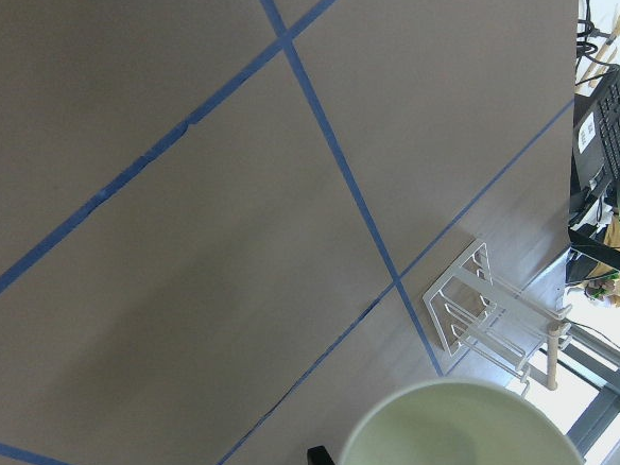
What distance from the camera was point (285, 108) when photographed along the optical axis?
1.398 ft

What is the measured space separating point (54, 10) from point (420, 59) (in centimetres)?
34.5

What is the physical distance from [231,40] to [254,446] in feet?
1.709

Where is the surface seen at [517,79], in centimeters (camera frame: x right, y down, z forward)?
(26.6, -19.7, 63.8)

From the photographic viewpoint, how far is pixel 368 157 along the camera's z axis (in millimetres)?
527

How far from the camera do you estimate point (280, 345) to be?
23.18 inches

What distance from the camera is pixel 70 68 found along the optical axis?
1.004ft

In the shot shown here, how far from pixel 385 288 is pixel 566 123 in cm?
40.5

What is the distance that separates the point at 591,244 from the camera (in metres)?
1.164

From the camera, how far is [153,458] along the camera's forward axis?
53.8cm

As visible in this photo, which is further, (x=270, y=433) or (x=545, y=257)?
(x=545, y=257)

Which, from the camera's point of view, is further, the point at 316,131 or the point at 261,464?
the point at 261,464

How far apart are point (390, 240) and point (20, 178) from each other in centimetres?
42.9

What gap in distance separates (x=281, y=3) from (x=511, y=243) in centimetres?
65.6

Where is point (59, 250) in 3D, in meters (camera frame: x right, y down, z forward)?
(-0.183, 0.013, 0.357)

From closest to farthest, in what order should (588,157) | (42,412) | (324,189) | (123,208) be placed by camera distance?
(123,208) < (42,412) < (324,189) < (588,157)

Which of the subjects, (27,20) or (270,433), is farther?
(270,433)

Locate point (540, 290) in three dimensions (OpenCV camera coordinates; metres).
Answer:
(0.518, 0.130, 1.117)

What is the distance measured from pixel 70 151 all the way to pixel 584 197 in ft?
3.858

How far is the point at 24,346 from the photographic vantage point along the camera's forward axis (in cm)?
37.5

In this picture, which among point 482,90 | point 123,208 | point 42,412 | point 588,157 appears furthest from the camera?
point 588,157

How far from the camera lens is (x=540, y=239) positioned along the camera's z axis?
96.4 cm

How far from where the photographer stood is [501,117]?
656mm
